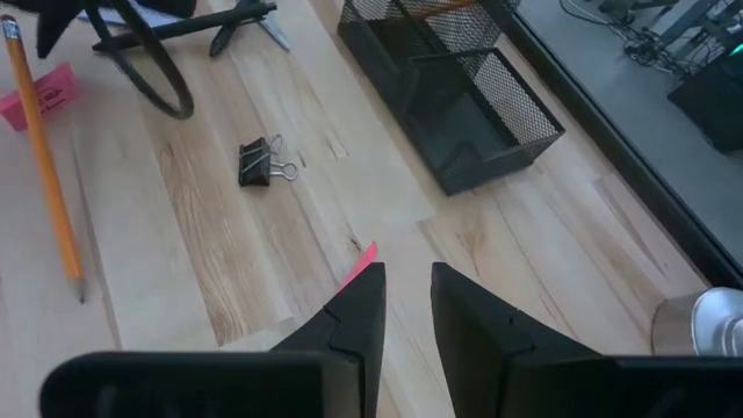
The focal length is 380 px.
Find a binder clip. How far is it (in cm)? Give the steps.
Location: (259, 168)
Edge pixels: (261, 138), (269, 181)
Size in the image = sqrt((269 - 261)^2 + (181 - 138)^2) = 44 px
Real size: about 3.2 cm
Distance = focal length * real size / size in the image = 380 * 3.2 / 44 = 27.6 cm
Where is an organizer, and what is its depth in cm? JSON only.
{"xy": [481, 127], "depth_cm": 35.9}
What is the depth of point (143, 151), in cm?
25.2
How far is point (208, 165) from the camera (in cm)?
26.1
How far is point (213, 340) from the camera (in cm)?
21.0
